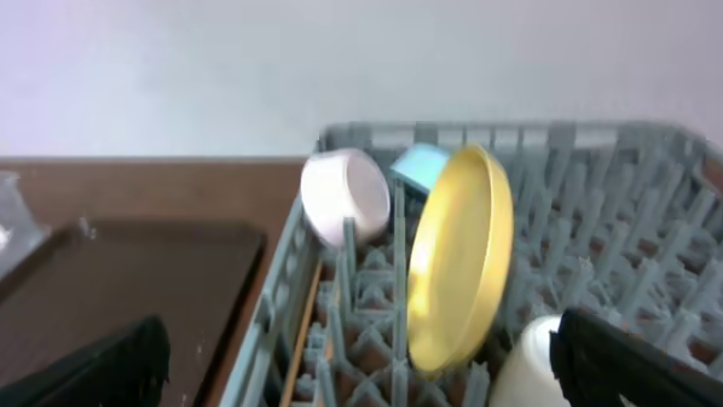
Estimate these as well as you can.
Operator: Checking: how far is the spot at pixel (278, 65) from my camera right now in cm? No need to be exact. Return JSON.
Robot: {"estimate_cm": 61}
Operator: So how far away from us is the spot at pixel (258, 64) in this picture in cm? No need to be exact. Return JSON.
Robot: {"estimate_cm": 61}
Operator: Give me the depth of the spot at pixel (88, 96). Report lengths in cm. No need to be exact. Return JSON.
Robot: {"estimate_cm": 66}
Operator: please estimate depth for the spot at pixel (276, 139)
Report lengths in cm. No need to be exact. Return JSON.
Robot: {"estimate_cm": 68}
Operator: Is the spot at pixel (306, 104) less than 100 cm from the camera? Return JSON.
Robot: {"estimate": true}
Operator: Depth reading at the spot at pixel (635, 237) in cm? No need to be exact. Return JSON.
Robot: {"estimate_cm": 46}
